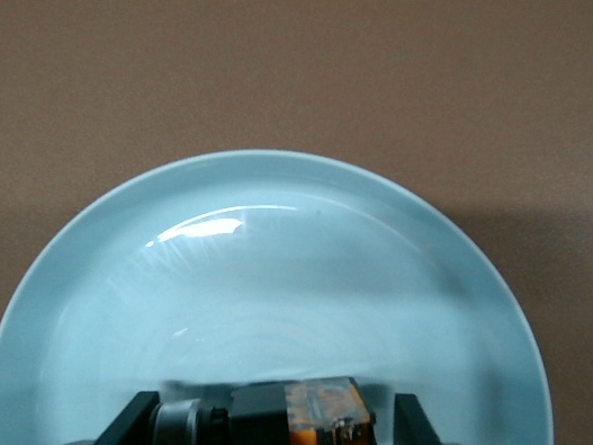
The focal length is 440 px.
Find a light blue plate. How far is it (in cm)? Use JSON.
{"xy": [253, 265], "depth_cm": 15.0}
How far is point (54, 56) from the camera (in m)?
0.15
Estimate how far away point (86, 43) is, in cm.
15.4
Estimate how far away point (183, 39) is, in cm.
15.2
